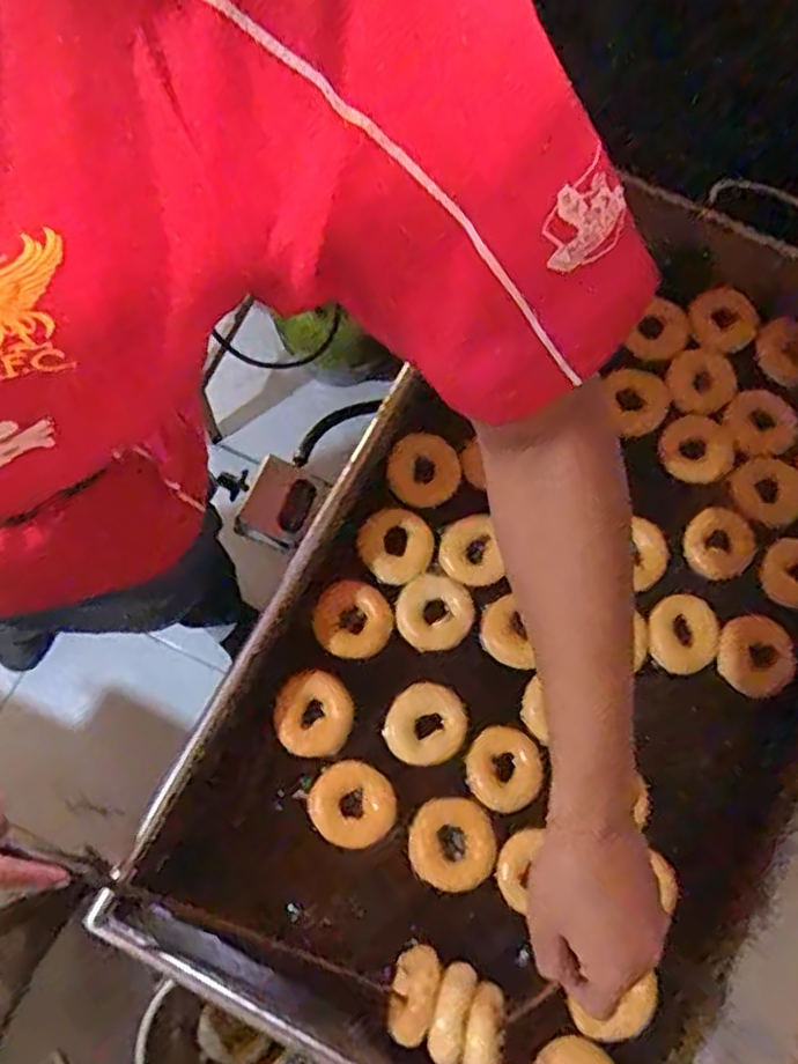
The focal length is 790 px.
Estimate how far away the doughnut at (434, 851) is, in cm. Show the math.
Opposite edges: (452, 797), (452, 893)
Actual size ≈ 8.6 cm
Size in pixels = 893 − 797 = 96 px
Depth = focal length × actual size ÷ size in pixels = 790 × 8.6 ÷ 96 = 70.8 cm
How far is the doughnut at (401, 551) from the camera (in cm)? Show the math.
Opposite edges: (395, 507), (395, 586)
Actual size ≈ 7.7 cm
Size in pixels = 586 − 507 = 79 px
Depth = focal length × actual size ÷ size in pixels = 790 × 7.7 ÷ 79 = 77.0 cm
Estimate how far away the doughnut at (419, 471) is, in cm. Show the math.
Opposite edges: (422, 432), (422, 509)
Actual size ≈ 7.7 cm
Size in pixels = 509 − 432 = 77 px
Depth = focal length × actual size ÷ size in pixels = 790 × 7.7 ÷ 77 = 79.0 cm
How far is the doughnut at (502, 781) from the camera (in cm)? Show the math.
Opposite edges: (504, 726), (504, 815)
Actual size ≈ 8.1 cm
Size in pixels = 815 − 726 = 89 px
Depth = focal length × actual size ÷ size in pixels = 790 × 8.1 ÷ 89 = 71.9 cm
